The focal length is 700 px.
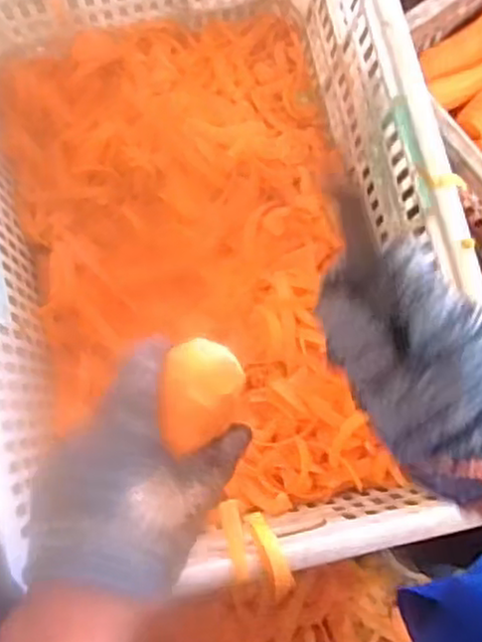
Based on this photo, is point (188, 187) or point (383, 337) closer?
point (383, 337)

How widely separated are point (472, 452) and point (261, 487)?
398 millimetres

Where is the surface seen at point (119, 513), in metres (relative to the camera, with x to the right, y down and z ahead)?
(-0.060, 0.093, 0.343)

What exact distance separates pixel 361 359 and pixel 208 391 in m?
0.083

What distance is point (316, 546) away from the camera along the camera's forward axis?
547 millimetres

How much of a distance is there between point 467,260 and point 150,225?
39.2 centimetres

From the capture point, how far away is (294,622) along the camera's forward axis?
797mm

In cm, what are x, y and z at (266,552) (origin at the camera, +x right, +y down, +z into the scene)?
(1.8, 17.3, 53.6)

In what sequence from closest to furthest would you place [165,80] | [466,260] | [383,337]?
[383,337] → [466,260] → [165,80]

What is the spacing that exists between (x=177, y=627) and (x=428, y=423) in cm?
55.0

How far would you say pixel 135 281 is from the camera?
32.55 inches

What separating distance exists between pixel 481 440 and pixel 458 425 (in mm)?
12

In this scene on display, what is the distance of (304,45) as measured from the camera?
0.838 meters

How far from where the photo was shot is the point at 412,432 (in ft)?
1.094

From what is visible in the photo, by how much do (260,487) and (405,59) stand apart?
422 millimetres

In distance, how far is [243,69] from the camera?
841 mm

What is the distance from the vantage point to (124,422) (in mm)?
350

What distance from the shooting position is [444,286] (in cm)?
33.0

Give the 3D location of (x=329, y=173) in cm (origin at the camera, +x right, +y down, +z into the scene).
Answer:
(9.9, -16.7, 78.3)

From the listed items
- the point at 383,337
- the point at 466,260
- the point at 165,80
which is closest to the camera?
the point at 383,337

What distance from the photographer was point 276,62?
839 mm

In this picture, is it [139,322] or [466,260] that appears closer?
[466,260]
